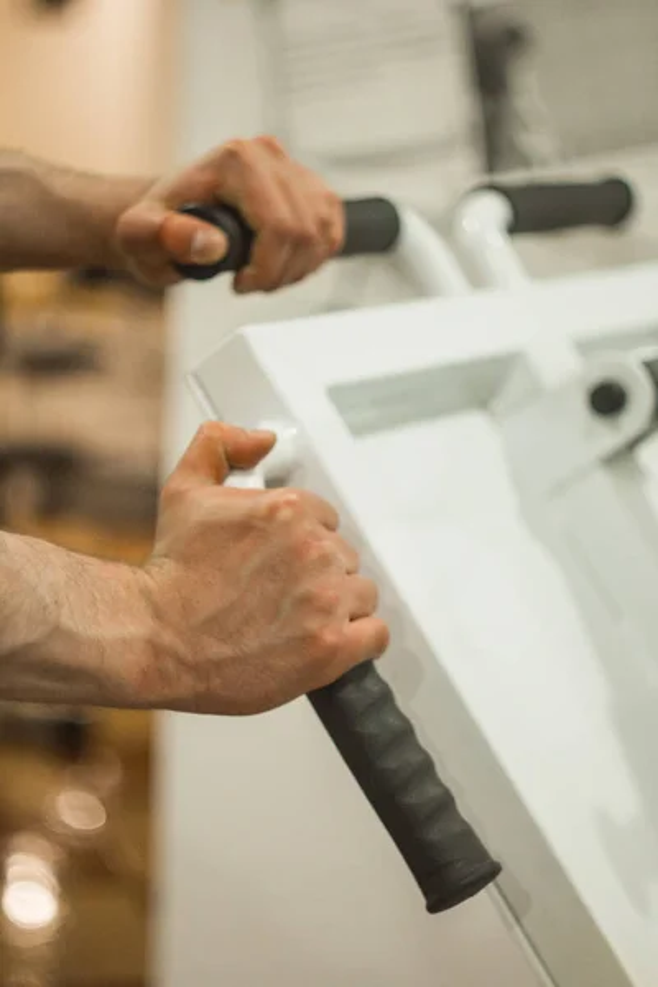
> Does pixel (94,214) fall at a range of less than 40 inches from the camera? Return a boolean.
True
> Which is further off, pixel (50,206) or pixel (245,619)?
pixel (50,206)
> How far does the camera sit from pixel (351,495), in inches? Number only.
19.5
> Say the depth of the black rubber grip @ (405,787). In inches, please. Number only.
17.9
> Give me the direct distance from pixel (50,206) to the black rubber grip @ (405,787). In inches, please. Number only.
13.0
